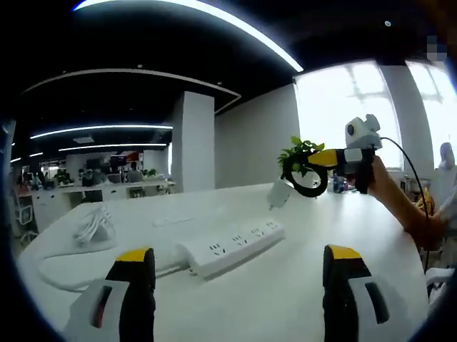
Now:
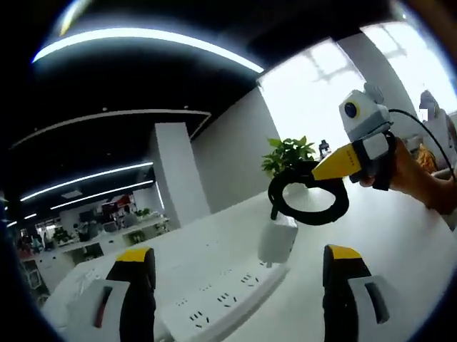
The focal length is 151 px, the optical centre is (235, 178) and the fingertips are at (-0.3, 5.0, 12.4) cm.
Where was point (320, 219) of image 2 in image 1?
[311, 192]
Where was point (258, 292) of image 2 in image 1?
[248, 249]
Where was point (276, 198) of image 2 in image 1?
[286, 171]
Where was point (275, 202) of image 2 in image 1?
[285, 172]
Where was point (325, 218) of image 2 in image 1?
[314, 193]
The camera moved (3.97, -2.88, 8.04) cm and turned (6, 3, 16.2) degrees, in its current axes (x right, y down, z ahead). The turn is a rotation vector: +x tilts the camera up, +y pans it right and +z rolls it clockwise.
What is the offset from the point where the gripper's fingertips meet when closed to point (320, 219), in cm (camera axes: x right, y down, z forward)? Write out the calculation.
Match in image 1: (311, 192)
Lens distortion: too large to triangulate
Depth by eye ≈ 14.2 cm
Right of the camera ≈ 9.2 cm
Down from the camera ≈ 4.4 cm
Offset = (right, down, depth) - fingertips = (9.2, 4.4, 14.2) - (-0.3, 5.0, 12.4) = (9.5, -0.6, 1.8) cm
Would the fingertips close on that exact spot? no
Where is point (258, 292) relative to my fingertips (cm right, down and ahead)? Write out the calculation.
Match in image 1: (248, 249)
Lens distortion: too large to triangulate
Depth by eye ≈ 15.6 cm
Right of the camera ≈ 3.1 cm
Down from the camera ≈ 15.0 cm
Offset = (right, down, depth) - fingertips = (3.1, 15.0, 15.6) - (-0.3, 5.0, 12.4) = (3.4, 10.0, 3.2) cm
Would the fingertips close on that exact spot? no
